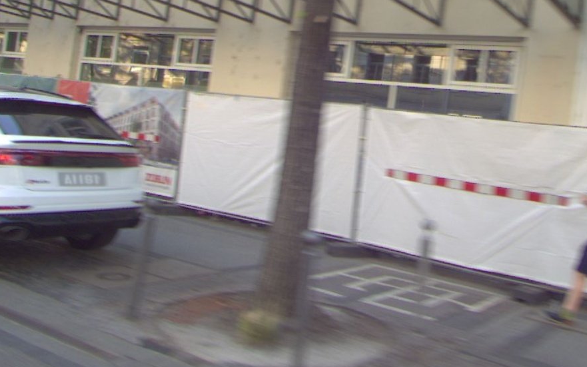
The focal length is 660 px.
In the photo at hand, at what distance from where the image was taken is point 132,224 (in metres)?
7.22

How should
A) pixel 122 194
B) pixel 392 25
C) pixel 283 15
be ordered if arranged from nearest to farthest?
pixel 122 194 → pixel 392 25 → pixel 283 15

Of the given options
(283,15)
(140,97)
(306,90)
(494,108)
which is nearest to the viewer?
(306,90)

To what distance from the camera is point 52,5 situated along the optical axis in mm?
14525

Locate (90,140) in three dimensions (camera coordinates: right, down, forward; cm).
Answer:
(-196, -41, 669)

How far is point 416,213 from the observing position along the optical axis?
8411 millimetres

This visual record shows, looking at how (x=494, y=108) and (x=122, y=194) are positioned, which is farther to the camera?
(x=494, y=108)

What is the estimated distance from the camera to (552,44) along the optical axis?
8145mm

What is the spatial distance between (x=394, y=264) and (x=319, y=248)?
1.13m

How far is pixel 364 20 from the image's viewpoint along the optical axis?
984 centimetres

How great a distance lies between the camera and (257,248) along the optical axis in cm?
899

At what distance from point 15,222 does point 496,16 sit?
20.6 ft

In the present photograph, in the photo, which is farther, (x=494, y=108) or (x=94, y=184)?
(x=494, y=108)

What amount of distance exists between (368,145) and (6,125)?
442 centimetres

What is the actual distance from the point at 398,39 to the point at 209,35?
3.90 meters

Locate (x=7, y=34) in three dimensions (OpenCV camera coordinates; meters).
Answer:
(-6.52, -3.33, 15.81)

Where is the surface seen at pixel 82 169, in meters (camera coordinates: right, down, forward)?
(-2.00, -0.14, 6.57)

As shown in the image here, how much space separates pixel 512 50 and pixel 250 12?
4.63 meters

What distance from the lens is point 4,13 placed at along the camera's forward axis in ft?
48.5

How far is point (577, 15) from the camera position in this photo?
7.79 meters

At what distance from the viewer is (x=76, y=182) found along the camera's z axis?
6411 millimetres

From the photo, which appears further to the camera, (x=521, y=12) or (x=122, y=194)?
(x=521, y=12)

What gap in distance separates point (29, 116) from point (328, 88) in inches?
118
